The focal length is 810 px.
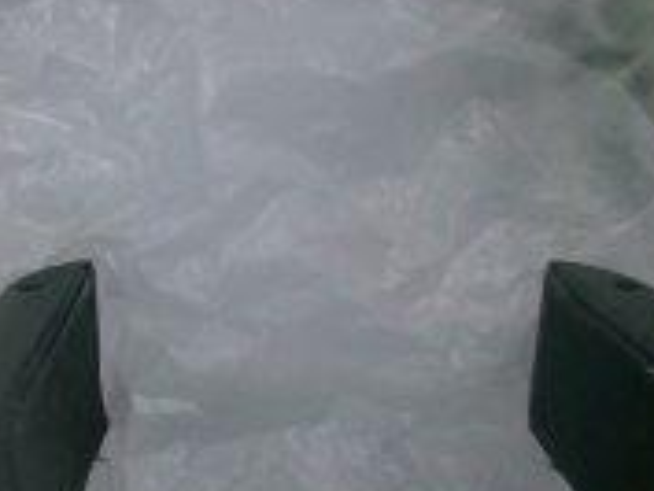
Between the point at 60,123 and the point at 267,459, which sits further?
the point at 60,123

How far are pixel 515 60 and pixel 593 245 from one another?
0.146 feet

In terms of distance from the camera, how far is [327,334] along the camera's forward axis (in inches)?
5.80

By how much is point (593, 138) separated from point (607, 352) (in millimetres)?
97

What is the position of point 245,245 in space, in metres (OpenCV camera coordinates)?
(-0.016, 0.000, 0.157)

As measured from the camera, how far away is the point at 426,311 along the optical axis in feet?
0.496

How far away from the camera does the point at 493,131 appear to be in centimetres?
17.4

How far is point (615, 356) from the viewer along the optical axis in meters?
0.086

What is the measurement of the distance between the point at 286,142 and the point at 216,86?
1.9 centimetres

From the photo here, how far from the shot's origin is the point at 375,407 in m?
0.140

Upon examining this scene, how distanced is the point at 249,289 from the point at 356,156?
0.125 feet

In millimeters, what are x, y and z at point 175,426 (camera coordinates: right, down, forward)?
(-26, 30, 132)

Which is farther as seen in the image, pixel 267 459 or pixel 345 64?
pixel 345 64

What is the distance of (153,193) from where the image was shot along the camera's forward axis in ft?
0.526

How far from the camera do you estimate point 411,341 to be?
148 millimetres

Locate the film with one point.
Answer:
(297, 123)

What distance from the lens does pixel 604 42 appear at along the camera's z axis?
18.5 centimetres
